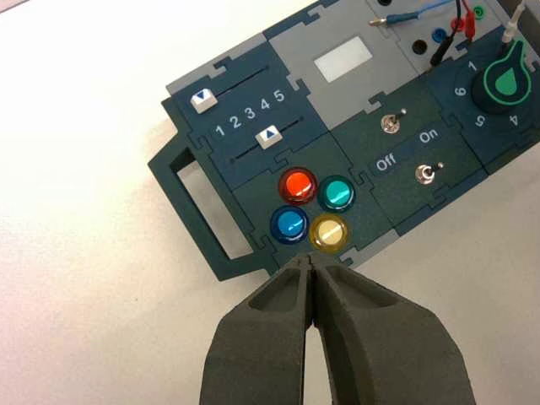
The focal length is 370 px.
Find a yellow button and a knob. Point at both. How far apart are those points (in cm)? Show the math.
Yellow button: at (329, 234), depth ≈ 29.9 cm
Knob: at (506, 80), depth ≈ 30.9 cm
Gap in the image plane ≈ 20.1 cm
Depth gap = 30.9 - 29.9 = 1.0 cm
Total distance = sqrt(gap in the image plane^2 + depth gap^2) = sqrt(20.1^2 + 1.0^2) = 20.1 cm
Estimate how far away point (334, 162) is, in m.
0.314
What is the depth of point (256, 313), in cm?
8.7
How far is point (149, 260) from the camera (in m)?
0.377
